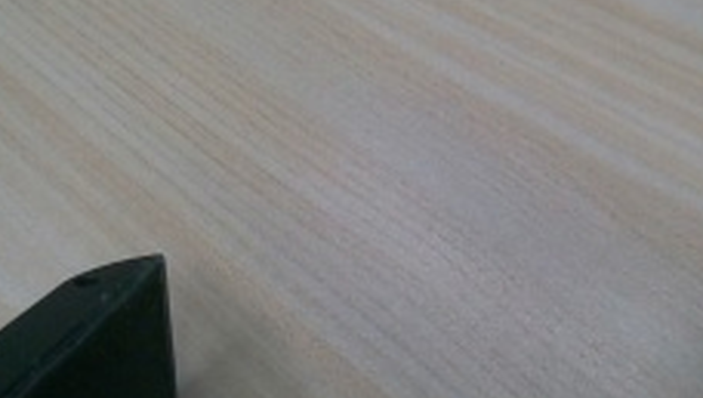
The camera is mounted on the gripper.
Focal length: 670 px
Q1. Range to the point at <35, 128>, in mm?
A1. 128 millimetres.

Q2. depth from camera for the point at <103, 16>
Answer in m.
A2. 0.142 metres.

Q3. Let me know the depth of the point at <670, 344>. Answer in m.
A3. 0.098 metres.

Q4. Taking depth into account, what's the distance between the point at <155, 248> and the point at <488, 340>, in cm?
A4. 5.6 centimetres.

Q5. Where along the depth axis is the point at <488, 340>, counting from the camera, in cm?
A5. 10.1 centimetres.

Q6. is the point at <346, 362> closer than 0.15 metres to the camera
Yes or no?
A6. Yes.

